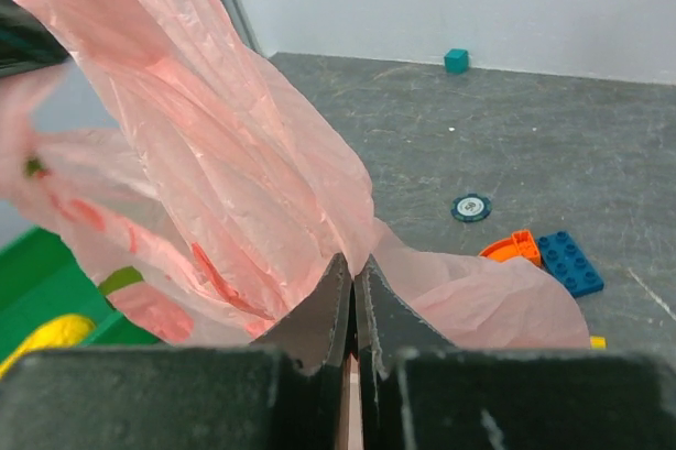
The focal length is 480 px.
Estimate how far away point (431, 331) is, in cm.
8.5
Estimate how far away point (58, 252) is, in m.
0.570
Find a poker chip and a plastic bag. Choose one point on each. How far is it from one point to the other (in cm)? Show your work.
Poker chip: pixel (469, 206), depth ≈ 48.2 cm
Plastic bag: pixel (204, 201), depth ≈ 14.8 cm
Difference in the image plane ≈ 16.0 cm
Depth difference = 48.2 - 14.8 = 33.4 cm
Total distance = √(difference in the image plane² + depth difference²) = √(16.0² + 33.4²) = 37.0 cm
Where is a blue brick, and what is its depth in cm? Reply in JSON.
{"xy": [566, 262], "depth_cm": 39.6}
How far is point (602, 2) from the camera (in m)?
0.542
